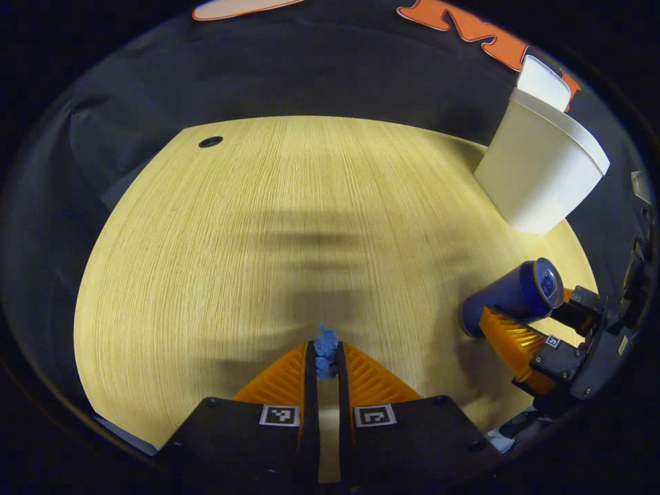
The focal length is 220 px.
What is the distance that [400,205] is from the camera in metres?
0.25

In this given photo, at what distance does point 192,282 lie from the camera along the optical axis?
177 mm

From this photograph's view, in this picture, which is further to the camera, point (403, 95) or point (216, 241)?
point (403, 95)

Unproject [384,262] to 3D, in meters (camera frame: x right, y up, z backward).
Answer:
(0.053, -0.017, -0.207)

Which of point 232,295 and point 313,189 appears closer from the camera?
point 232,295

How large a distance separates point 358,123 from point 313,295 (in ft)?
1.28

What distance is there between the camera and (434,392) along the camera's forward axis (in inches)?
5.35

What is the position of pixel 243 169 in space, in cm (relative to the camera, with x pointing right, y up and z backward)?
(-11.8, 12.2, -26.8)

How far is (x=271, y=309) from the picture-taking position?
0.17m

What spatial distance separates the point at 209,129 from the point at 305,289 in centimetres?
41.1

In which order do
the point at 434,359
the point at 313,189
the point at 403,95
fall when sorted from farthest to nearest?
1. the point at 403,95
2. the point at 313,189
3. the point at 434,359

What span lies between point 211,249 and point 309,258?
3.96 inches

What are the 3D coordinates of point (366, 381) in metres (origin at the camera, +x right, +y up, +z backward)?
(0.018, -0.072, -0.086)

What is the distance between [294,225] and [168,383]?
22.2 centimetres

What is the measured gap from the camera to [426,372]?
14.7 centimetres

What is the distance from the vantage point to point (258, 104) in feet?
1.08

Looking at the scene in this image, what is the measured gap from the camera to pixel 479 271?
21.2cm

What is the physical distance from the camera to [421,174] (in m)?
0.30

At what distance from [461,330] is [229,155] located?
394 mm

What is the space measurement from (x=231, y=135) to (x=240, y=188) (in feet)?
0.58

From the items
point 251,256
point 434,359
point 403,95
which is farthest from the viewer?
point 403,95

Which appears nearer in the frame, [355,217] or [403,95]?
[355,217]

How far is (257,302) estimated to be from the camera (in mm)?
175
